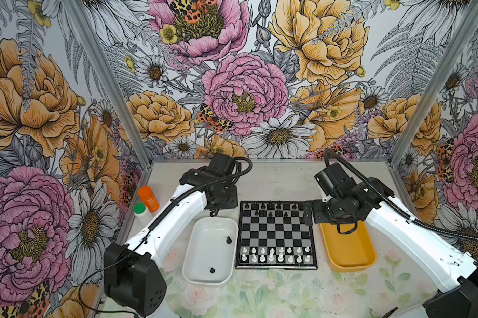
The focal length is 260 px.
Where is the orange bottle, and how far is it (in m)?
(147, 194), 0.994 m
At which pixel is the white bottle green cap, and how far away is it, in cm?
(142, 216), 95.0 cm
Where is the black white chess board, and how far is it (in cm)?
(270, 234), 98.1 cm
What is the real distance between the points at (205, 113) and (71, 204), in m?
0.582
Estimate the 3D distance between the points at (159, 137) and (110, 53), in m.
0.376
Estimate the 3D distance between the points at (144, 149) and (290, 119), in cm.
68.8
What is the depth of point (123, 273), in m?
0.476
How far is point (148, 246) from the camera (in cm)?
45.9
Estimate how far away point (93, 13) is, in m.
0.813
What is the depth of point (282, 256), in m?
0.889
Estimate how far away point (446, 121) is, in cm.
95.1
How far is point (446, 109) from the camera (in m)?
0.952
